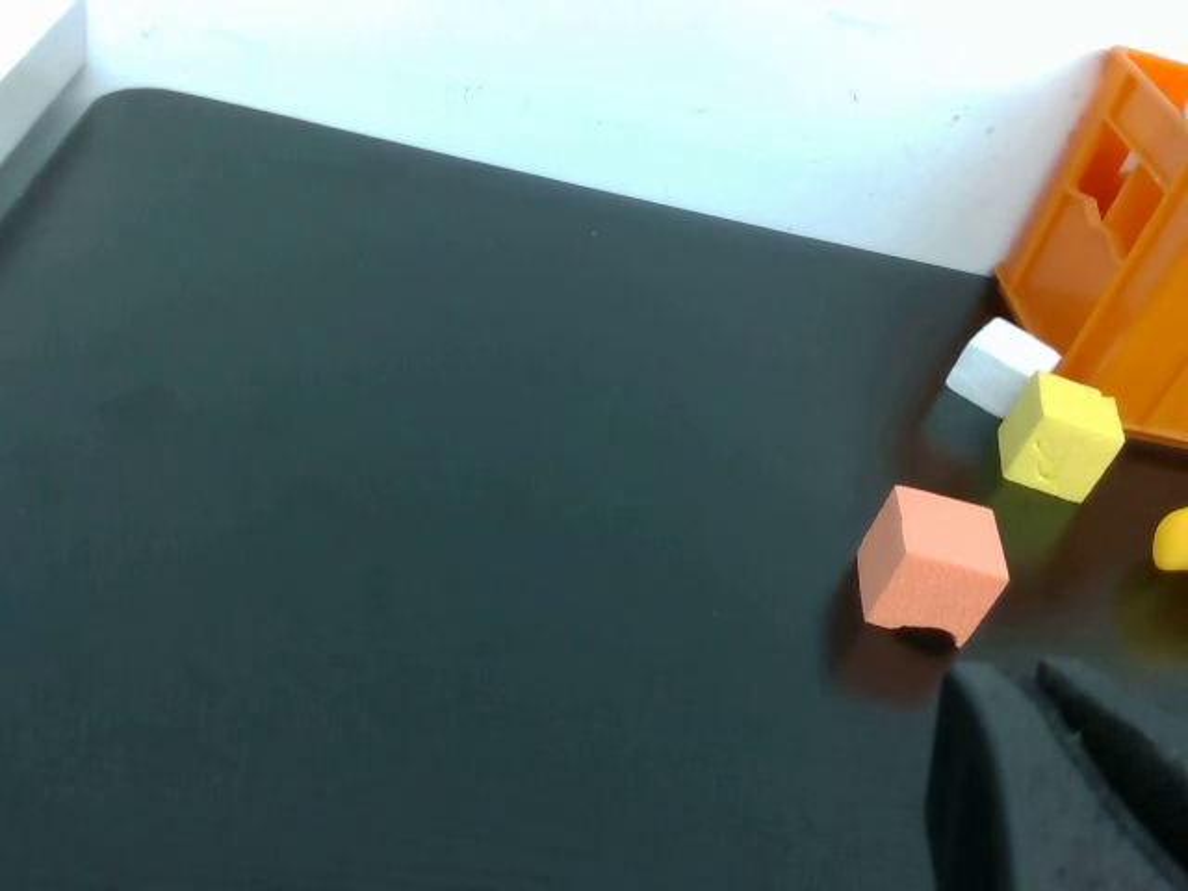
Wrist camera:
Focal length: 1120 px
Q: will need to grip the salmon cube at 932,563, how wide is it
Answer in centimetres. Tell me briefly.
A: Best guess: 5.2 cm.
